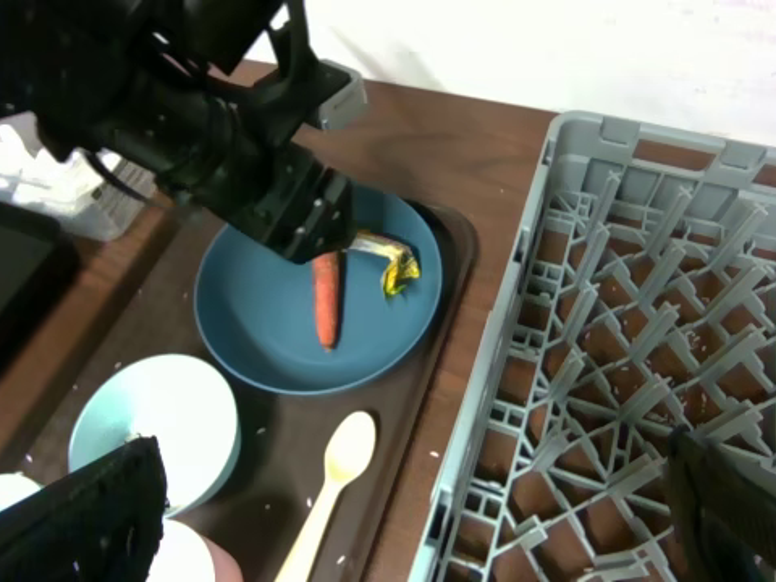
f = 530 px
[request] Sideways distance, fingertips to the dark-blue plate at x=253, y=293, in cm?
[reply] left by 13.6
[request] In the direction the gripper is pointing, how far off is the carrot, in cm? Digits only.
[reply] 33.8
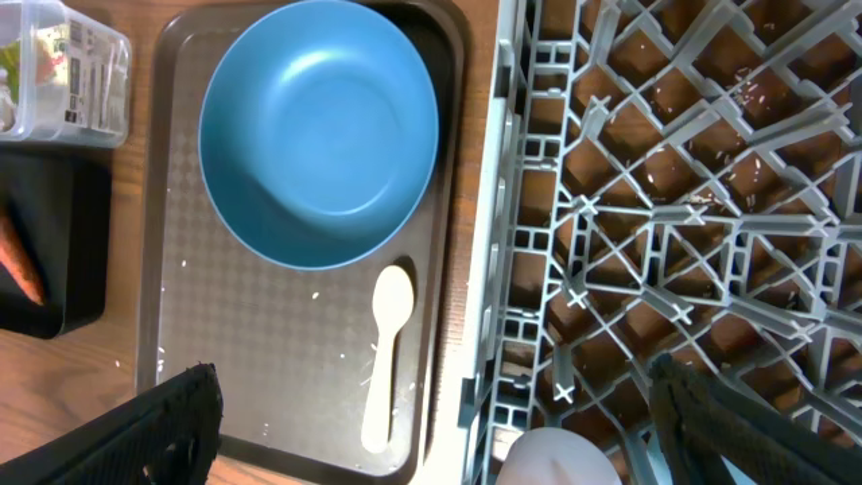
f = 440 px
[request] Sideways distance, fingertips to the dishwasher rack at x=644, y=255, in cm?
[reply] right by 14.9
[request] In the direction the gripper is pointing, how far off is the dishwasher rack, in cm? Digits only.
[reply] 19.9
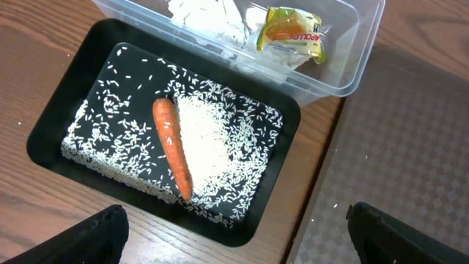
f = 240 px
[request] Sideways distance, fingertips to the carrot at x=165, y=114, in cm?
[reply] left by 8.4
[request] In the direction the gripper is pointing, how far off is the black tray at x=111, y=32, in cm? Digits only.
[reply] 25.2
